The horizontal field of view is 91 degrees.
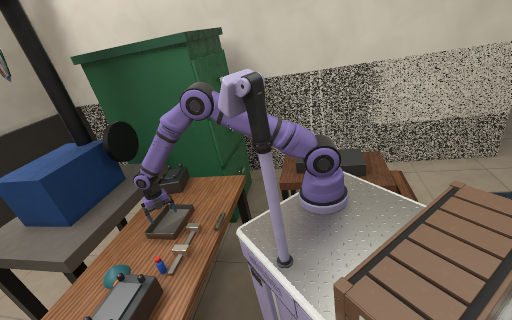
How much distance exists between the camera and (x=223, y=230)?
1.335 meters

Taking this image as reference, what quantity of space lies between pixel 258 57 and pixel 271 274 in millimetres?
2267

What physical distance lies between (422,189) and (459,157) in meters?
0.728

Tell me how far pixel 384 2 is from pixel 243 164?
192.6 cm

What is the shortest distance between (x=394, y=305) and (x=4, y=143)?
3.450 metres

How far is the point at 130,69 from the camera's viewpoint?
186.1 cm

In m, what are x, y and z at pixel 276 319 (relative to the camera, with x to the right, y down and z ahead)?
(0.083, 0.645, 1.017)

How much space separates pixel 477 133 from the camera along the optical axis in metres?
2.504

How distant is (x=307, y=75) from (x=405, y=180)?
4.599ft

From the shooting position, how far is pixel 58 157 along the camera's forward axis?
156.2 centimetres

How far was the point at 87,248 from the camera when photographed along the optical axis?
131.3cm

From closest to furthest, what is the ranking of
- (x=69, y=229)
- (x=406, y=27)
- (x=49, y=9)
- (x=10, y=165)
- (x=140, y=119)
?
(x=69, y=229) → (x=140, y=119) → (x=406, y=27) → (x=10, y=165) → (x=49, y=9)

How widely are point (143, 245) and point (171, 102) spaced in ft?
3.548

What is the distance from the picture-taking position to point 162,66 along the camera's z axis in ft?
5.907

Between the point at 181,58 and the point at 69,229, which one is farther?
the point at 181,58

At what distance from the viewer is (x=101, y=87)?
198.5 cm

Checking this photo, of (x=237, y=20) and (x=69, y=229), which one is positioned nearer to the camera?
(x=69, y=229)

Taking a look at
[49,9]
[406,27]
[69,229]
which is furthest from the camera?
[49,9]

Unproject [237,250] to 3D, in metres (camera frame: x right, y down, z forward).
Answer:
(-0.155, 0.759, 2.111)

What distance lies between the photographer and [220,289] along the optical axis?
181.7 cm

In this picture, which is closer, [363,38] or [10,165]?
[363,38]

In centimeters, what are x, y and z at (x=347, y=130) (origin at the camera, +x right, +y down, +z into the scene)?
(100.0, -32.2, 275.1)

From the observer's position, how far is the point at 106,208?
1.544 metres
